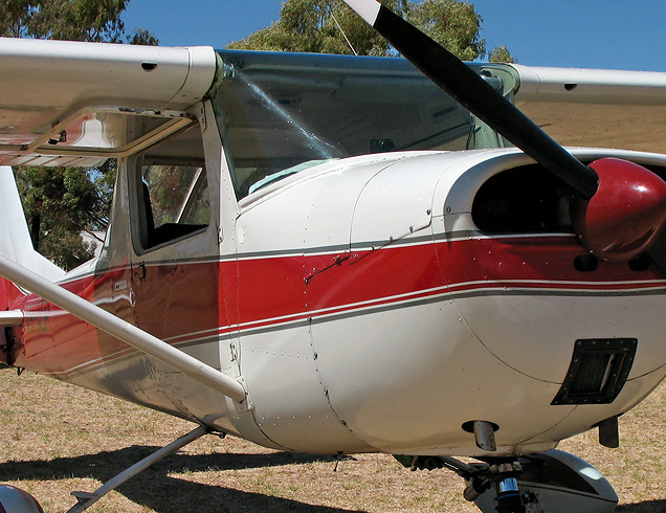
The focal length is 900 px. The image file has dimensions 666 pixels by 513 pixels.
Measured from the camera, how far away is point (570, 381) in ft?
9.97

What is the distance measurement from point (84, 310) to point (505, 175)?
1980 millimetres

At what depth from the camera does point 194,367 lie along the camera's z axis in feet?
12.7

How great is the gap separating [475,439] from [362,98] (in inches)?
67.8

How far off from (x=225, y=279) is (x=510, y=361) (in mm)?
1483

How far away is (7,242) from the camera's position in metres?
7.46

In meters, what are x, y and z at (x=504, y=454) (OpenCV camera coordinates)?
(0.67, 0.77, 3.46)

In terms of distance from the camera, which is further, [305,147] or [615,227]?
[305,147]

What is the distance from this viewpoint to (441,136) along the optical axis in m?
4.18

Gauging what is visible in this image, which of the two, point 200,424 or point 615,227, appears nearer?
point 615,227

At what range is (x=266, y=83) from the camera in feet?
13.5

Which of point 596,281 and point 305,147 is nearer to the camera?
point 596,281

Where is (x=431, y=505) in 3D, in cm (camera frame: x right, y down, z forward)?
(70, 176, 625)

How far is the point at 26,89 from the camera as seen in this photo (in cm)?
424

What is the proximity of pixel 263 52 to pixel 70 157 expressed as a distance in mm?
1973

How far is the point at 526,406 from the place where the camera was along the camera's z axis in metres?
3.08

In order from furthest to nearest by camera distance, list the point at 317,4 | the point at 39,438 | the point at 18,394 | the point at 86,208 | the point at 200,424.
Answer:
the point at 86,208 > the point at 317,4 > the point at 18,394 > the point at 39,438 > the point at 200,424

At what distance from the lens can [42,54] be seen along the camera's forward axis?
155 inches

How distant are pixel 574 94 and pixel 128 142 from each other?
252 centimetres

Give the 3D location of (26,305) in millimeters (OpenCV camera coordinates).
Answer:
(-2321, 372, 6896)

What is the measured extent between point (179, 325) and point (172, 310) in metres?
0.12

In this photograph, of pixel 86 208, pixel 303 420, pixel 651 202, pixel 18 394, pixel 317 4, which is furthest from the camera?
pixel 86 208

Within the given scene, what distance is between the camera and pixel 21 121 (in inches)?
192
